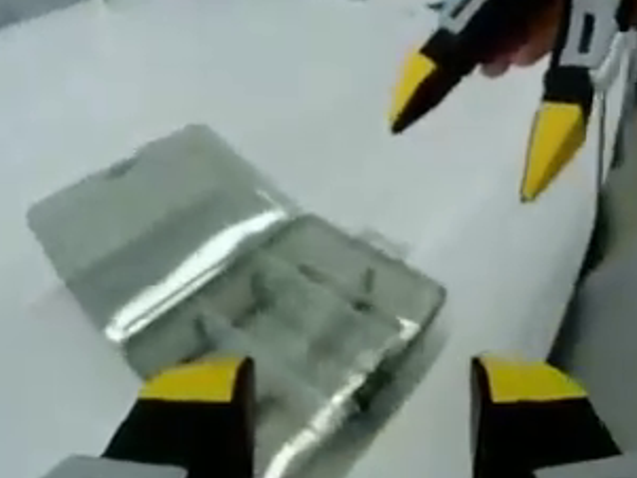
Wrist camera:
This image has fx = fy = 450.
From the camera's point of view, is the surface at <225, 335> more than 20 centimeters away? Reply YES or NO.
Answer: YES
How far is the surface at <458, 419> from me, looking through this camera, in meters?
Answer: 0.255 meters
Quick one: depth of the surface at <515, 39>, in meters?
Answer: 0.228 meters
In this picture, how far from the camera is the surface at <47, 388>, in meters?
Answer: 0.247 meters
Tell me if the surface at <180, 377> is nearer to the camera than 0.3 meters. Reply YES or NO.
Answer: YES
